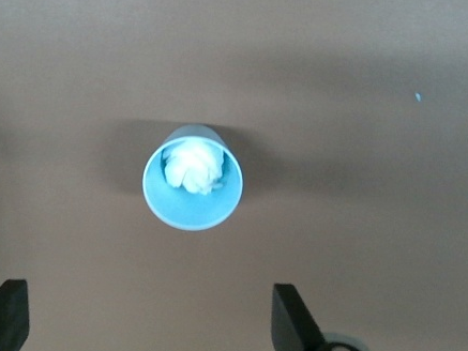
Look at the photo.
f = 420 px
The lateral shift required before the jaws line up with the outer cup near (184, 211) is 1.7 cm right.
The estimated depth of the outer cup near (184, 211) from the camera is 35.0 cm.
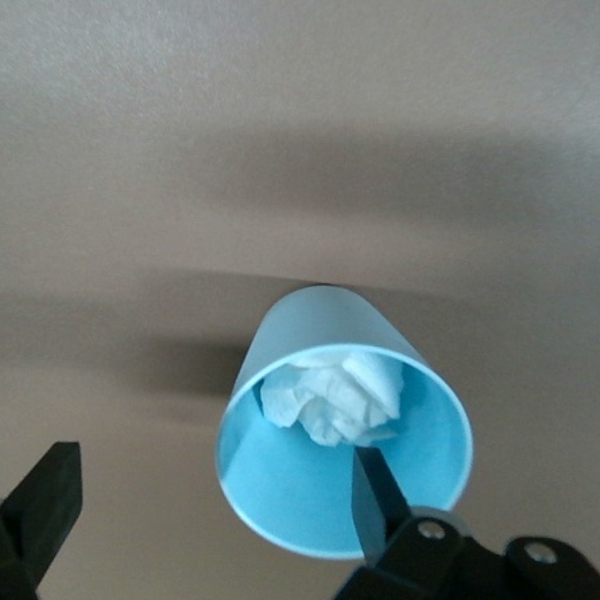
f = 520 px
The lateral shift required before the jaws line up with the outer cup near (286, 484) is 2.4 cm right.
The estimated depth of the outer cup near (286, 484) from the camera is 18.9 cm.
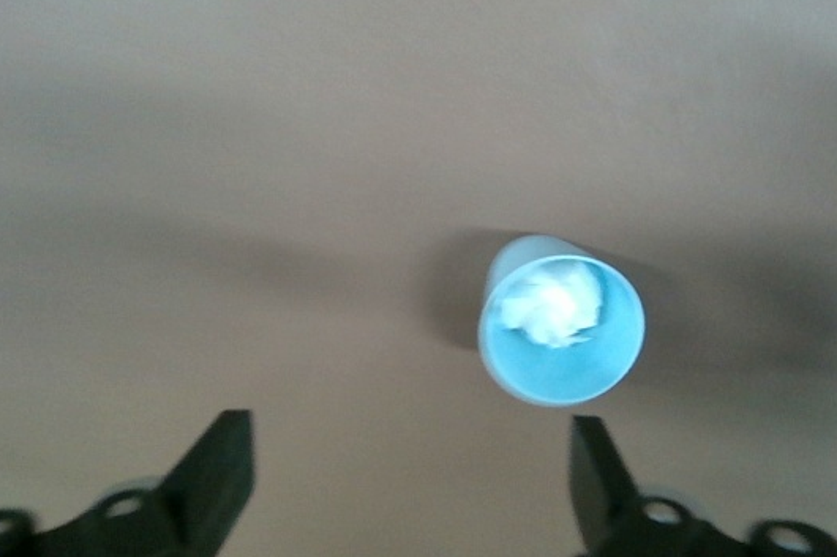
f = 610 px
The lateral shift required before the jaws line up with the outer cup near (542, 374) is 5.6 cm right.
The estimated depth of the outer cup near (542, 374) from the camera is 30.6 cm.
